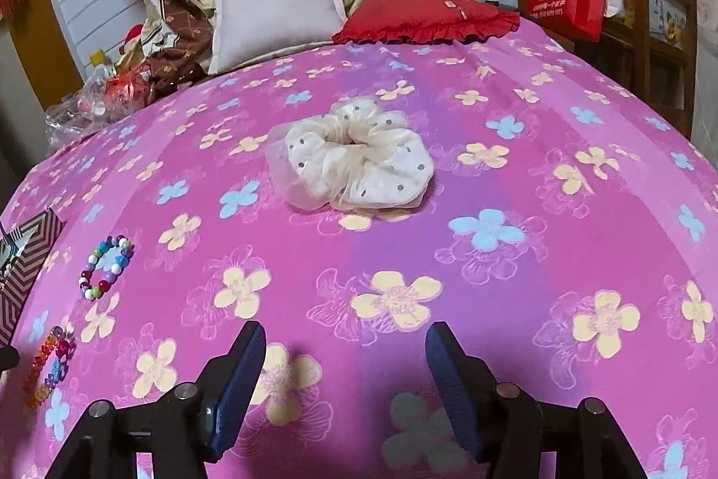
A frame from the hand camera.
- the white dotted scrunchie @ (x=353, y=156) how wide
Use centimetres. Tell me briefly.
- Around 11.1 cm across.
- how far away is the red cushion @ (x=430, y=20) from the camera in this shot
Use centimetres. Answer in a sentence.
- It's 46.4 cm away.
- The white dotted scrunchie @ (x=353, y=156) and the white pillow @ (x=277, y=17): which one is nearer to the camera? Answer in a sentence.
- Pretty sure it's the white dotted scrunchie.
